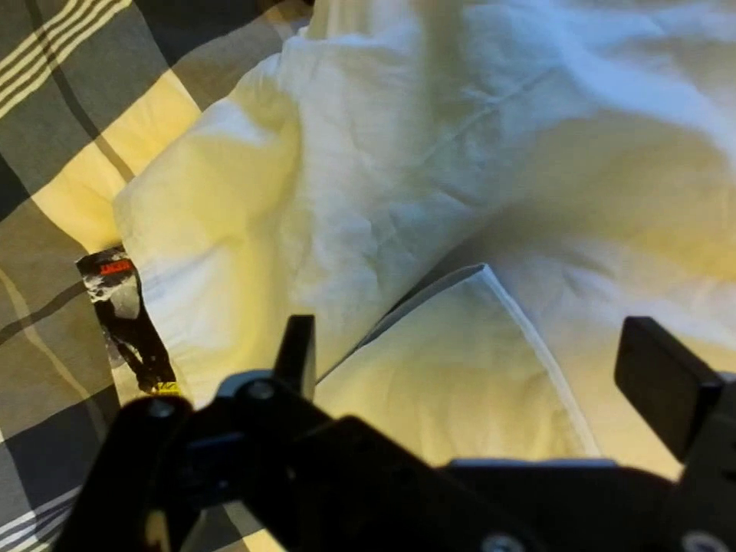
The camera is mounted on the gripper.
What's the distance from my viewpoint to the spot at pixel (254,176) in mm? 338 millimetres
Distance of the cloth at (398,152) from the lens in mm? 299 millimetres
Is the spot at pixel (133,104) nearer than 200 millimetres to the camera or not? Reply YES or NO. NO
